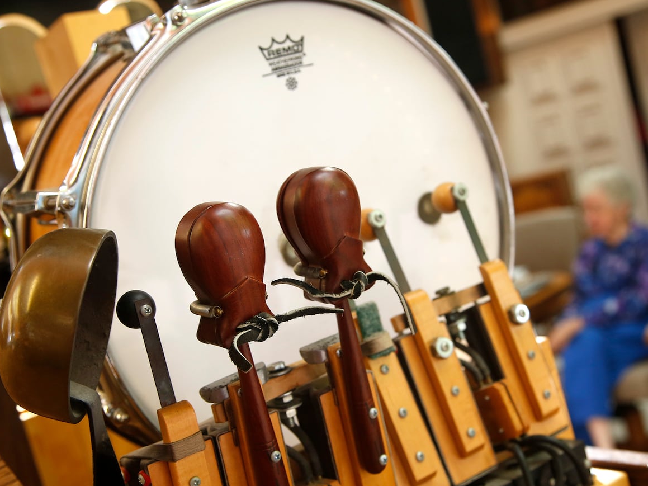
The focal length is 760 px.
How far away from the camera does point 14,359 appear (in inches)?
22.3

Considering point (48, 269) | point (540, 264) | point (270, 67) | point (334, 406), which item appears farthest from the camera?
point (540, 264)

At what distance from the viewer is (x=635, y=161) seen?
21.0 ft

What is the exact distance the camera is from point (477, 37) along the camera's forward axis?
20.2 feet

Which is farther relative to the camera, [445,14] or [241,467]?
[445,14]

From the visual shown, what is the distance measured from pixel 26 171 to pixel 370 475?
52 centimetres

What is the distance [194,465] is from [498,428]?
14.0 inches

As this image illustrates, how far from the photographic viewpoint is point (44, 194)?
72cm

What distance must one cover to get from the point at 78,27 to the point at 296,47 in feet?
1.77

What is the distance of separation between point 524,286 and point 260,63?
2.49 metres

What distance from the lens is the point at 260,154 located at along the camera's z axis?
83 cm

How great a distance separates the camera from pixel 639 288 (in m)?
2.92

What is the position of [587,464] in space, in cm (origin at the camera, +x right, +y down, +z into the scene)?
(28, 24, 80)

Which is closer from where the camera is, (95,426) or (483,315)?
(95,426)

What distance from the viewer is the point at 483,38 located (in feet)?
20.4

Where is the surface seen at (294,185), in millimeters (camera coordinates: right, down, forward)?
(-25, -49, 651)

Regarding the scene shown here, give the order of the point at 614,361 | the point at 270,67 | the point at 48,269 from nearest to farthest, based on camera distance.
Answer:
the point at 48,269, the point at 270,67, the point at 614,361

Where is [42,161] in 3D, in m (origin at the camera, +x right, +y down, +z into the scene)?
(-0.32, -0.09, 0.89)

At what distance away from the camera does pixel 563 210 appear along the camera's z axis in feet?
13.2

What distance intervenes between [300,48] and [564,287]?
2.57 metres

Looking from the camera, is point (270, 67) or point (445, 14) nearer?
point (270, 67)

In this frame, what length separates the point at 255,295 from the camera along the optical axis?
24.4 inches

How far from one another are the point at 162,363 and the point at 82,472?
2.17 feet
